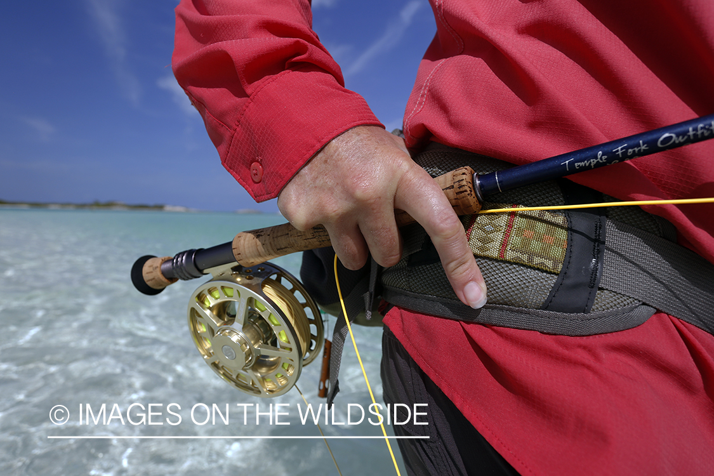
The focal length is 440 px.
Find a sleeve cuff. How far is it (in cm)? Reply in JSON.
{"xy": [289, 128], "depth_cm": 33.7}
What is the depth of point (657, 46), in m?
0.293
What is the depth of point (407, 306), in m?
0.370
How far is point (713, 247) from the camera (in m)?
0.289
